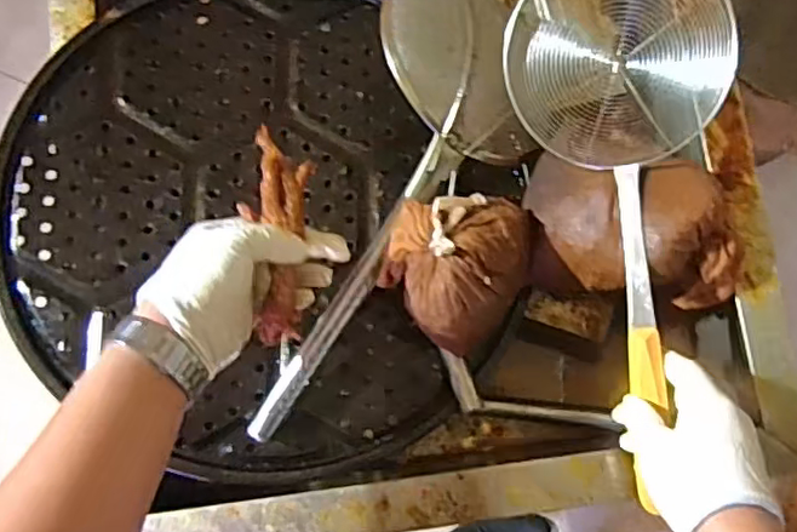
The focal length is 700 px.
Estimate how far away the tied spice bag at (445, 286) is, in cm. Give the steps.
Endpoints: (473, 194), (473, 358)
True size ≈ 12.9 cm
Size in the image = 358 - 194 = 164 px
Distance from the camera = focal length × true size / size in the image = 700 × 12.9 / 164 = 55.1 cm
